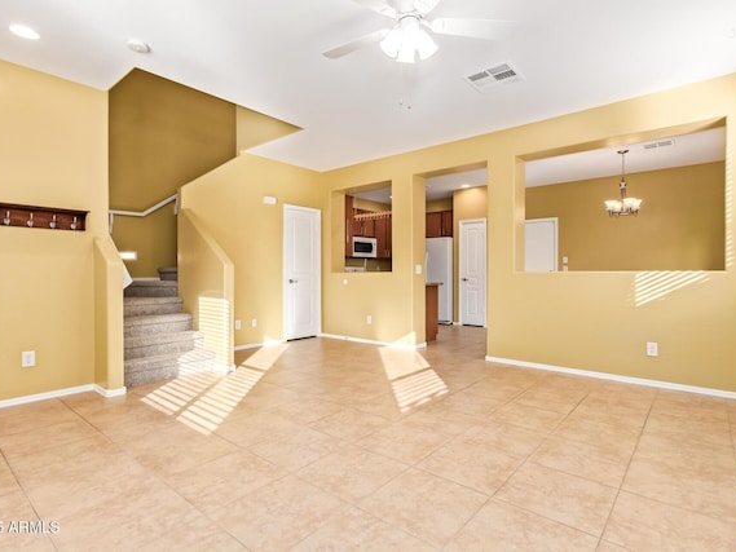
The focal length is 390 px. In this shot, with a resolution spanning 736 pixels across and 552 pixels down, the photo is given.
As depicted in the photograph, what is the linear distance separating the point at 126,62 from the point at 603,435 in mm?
4506

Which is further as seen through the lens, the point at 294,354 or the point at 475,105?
the point at 294,354

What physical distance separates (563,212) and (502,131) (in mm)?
3033

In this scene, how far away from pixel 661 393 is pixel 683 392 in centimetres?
23

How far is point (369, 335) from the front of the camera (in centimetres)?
596

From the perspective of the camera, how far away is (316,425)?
2783mm

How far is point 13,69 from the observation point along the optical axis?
3251 mm

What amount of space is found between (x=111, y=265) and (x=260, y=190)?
2.68 metres

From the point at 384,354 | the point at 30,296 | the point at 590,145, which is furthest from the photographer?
the point at 384,354

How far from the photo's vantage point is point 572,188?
6719 millimetres

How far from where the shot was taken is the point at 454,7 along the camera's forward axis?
2477 millimetres

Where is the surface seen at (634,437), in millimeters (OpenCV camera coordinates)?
(1747, 1058, 2507)

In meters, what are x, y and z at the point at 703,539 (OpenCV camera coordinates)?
(1.35, 1.07, 1.54)

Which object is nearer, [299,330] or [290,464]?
[290,464]

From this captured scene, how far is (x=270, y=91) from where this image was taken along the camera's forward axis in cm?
364

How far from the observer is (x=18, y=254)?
10.8 ft

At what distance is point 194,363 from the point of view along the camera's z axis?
427 cm

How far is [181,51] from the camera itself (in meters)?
3.00

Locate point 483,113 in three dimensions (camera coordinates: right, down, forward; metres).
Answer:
(1.21, -1.70, 4.06)

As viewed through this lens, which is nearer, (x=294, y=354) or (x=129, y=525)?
(x=129, y=525)

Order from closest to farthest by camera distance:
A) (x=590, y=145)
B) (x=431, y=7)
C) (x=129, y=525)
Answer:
(x=129, y=525) < (x=431, y=7) < (x=590, y=145)

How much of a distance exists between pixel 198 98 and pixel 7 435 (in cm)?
508

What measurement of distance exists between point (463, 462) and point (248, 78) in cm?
338
